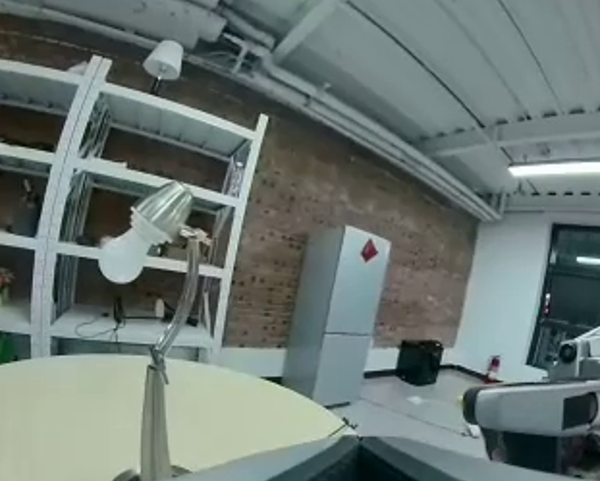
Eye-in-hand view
estimated depth of the spot at 301,393:
2.16m
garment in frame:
0
